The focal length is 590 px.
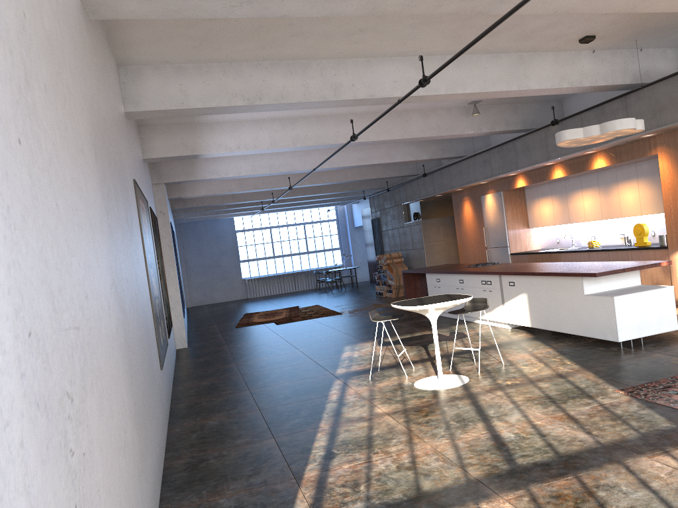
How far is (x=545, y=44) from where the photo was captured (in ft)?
25.4

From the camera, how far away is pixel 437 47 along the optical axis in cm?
725

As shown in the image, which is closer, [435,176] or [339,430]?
[339,430]

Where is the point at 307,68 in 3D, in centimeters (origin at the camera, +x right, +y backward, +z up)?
(-68, -709, 240)

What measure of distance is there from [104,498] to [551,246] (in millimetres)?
11892

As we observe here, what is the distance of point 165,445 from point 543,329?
19.2 feet

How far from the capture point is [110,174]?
4.09m

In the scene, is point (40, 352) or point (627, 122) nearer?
point (40, 352)

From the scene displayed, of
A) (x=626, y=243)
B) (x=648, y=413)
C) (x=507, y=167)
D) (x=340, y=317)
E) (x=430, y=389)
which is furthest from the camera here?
(x=340, y=317)

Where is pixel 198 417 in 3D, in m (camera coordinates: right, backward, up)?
(-1.83, -6.52, -1.67)

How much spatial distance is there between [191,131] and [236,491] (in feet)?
22.1

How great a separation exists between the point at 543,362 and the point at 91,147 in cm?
547

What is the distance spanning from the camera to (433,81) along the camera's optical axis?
757 centimetres

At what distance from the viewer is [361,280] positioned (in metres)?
26.6

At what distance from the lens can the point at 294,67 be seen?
23.1 feet

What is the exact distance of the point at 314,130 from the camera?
1009 centimetres

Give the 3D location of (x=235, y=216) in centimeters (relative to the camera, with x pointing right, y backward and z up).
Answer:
(-522, -2380, 204)

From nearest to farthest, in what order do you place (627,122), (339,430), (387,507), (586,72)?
(387,507), (339,430), (627,122), (586,72)

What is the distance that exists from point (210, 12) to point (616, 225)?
8.89 meters

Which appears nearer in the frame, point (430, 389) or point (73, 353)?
point (73, 353)

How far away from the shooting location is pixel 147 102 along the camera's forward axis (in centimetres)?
656

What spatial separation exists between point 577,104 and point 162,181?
27.4 ft

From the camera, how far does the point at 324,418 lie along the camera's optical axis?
5.83 m
